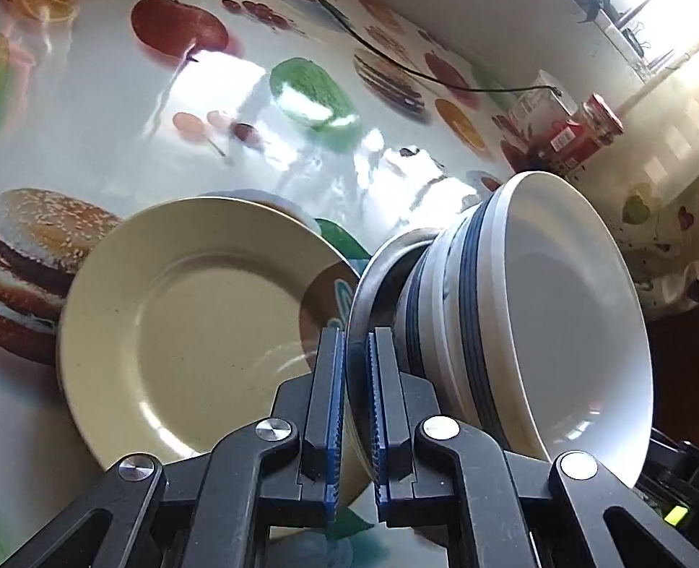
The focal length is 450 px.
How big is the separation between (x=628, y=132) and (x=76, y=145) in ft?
2.50

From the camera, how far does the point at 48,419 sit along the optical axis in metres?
0.14

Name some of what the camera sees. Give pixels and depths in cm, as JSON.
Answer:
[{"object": "stacked blue-striped white ceramic bowls", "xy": [537, 308], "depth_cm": 15.4}, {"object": "round stainless-steel plate", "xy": [376, 282], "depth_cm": 13.7}, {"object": "cream round plate", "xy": [192, 328], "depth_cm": 17.8}, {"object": "fruit-print table", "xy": [66, 90], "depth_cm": 20.2}]

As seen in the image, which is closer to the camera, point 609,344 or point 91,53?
point 609,344

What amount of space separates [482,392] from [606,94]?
0.82 m

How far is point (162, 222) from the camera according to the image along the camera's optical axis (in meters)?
0.18

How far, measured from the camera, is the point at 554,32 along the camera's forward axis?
22.66 inches

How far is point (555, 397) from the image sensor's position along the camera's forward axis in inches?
5.96

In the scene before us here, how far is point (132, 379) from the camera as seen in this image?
15.3 centimetres

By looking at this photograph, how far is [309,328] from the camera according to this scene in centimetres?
20.8

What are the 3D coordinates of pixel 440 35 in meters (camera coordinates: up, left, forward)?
(0.377, -0.140, 0.592)

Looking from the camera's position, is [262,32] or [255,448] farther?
[262,32]

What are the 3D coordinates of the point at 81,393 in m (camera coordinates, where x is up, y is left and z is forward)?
(-0.041, 0.093, 0.132)

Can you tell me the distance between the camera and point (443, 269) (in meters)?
0.11

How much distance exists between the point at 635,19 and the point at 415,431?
2.876 ft

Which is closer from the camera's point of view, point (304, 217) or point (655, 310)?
point (304, 217)

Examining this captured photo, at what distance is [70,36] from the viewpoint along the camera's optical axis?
215 mm

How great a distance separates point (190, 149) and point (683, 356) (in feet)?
4.02
